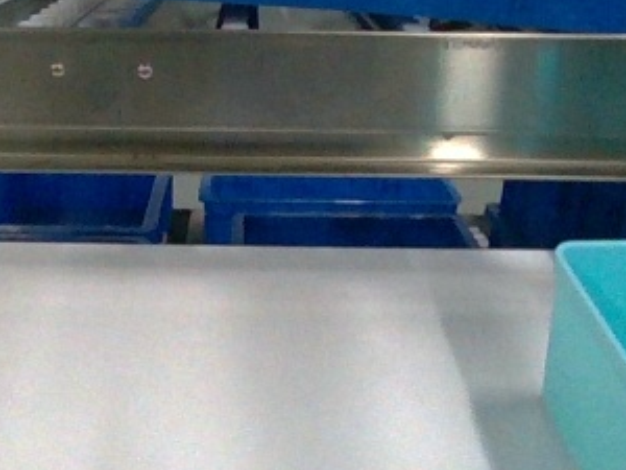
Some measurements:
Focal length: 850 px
The distance from the camera to the point at (92,385) is 0.502 m.
The straight-line distance between the point at (458,17) and the point at (506,276) is 0.217 m.
From the point at (376,431) to the point at (78,377) it is 0.181 m.
Looking through the camera, the point at (376,431) is about 0.483 m away.
The point at (94,400) is at a depth of 0.491 m.
The point at (138,92) has a depth from the camera of 0.539 m.
Going straight from the point at (94,400) to the point at (92,385) covers 0.013 m.
From the camera's viewpoint, the closer of the point at (78,377) and the point at (458,17) is the point at (78,377).
